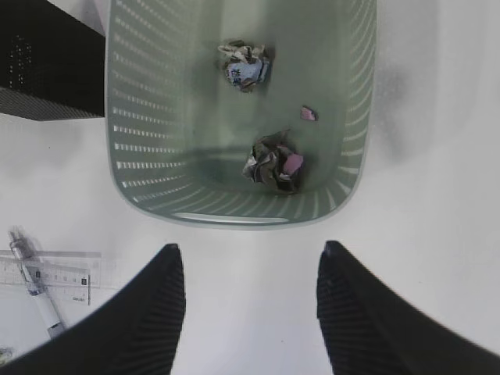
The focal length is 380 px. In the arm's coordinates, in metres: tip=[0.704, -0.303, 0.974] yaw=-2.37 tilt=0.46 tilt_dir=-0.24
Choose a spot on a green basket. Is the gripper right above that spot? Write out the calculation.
Green basket: at (183, 129)
Where the gripper would land: (292, 206)
Error right in the picture ~ -0.096 m
Error up in the picture ~ 0.053 m
Picture right, in the arm's axes = (cos(yaw), sin(yaw)) = (cos(-2.37), sin(-2.37)) = (-0.717, -0.697)
Picture up, in the arm's axes = (-sin(yaw), cos(yaw)) = (0.697, -0.717)
Move = error right * picture right + error up * picture up = -0.096 * (-0.717, -0.697) + 0.053 * (0.697, -0.717) = (0.106, 0.029) m
Target = tip + move = (0.704, -0.303) + (0.106, 0.029) = (0.810, -0.274) m
Distance to move = sqrt(0.106**2 + 0.029**2) = 0.110 m
Lined up (within 0.02 m)? 0.110 >= 0.02, so no
